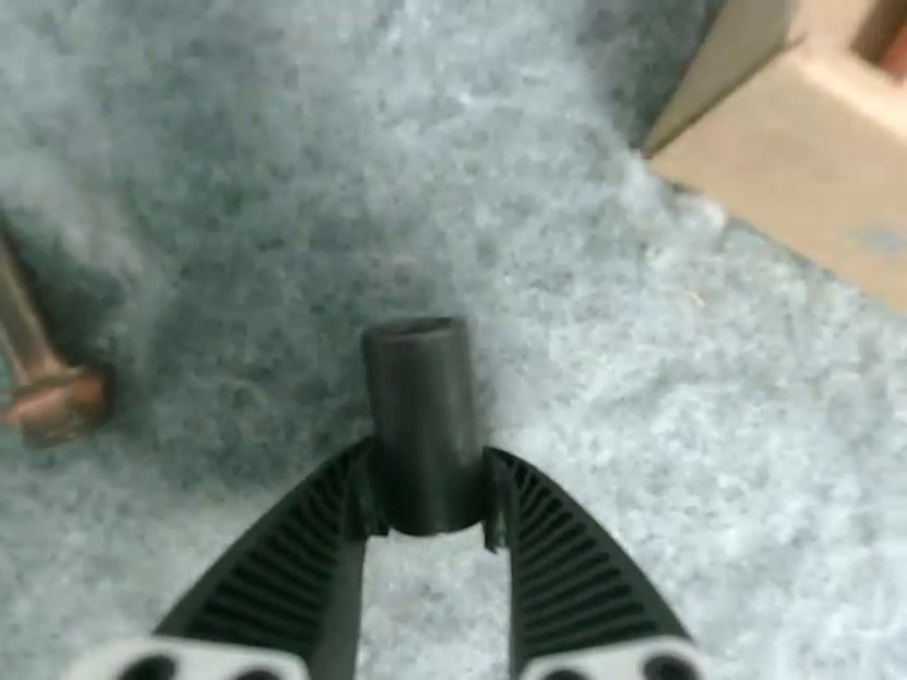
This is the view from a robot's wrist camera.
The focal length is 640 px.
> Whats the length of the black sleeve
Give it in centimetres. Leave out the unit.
3.7
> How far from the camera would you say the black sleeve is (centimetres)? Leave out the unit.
10.4
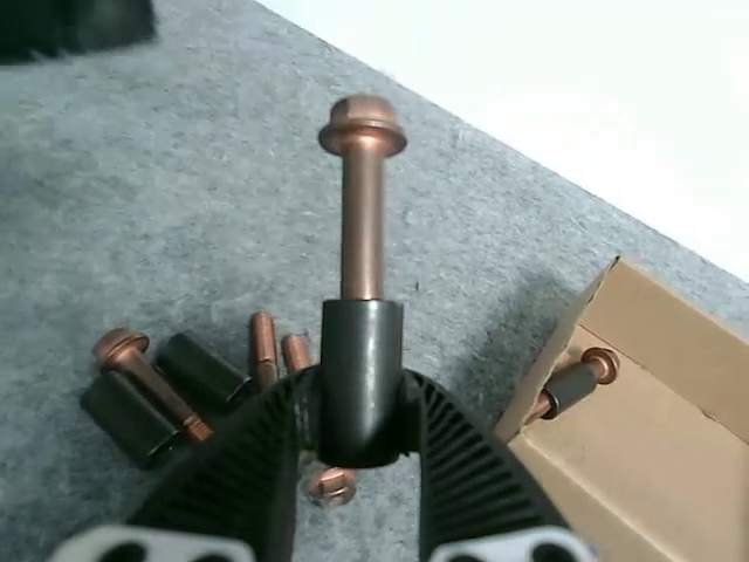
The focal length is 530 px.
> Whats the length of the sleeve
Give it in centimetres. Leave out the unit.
3.5
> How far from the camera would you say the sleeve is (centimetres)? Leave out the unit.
11.3
